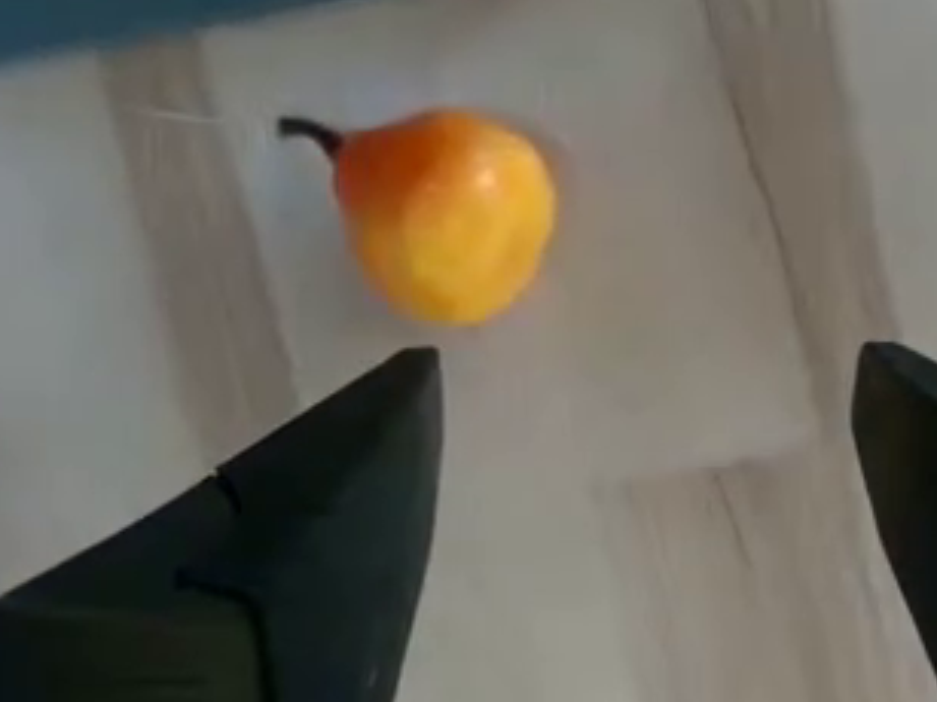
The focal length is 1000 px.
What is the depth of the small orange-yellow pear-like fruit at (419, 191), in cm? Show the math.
True size ≈ 3.1 cm
Edges: (415, 113), (427, 323)
Apparent size = √((427 − 415)² + (323 − 113)²) = 210 px
Distance from the camera = focal length × true size ÷ apparent size = 1000 × 3.1 ÷ 210 = 14.8 cm
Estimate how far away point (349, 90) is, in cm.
16.3
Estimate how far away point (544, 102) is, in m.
0.163
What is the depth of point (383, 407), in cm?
8.8
